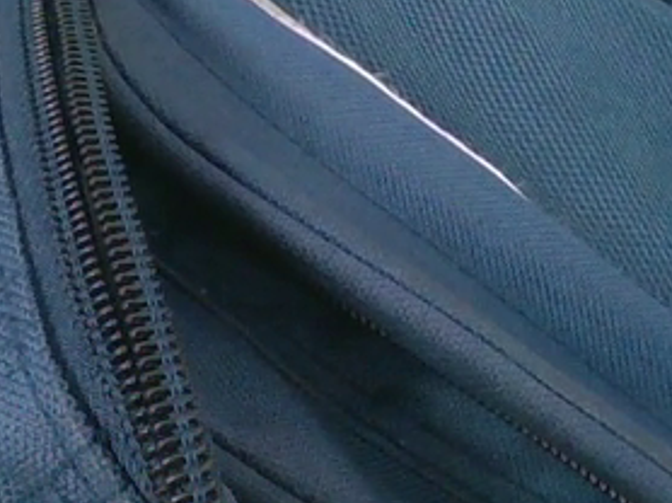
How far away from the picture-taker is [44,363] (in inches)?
3.39

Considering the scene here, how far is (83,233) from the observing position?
0.285 ft

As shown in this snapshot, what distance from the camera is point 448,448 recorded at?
0.140 metres

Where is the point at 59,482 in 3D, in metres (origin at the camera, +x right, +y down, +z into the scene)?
(-0.025, 0.021, 0.085)

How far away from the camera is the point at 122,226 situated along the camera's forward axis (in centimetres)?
8.6

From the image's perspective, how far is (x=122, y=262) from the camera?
84mm

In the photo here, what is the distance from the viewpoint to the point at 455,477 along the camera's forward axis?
0.140 m

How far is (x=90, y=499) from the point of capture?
84mm

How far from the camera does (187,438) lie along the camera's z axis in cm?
7.6

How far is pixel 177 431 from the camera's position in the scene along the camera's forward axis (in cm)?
7.6
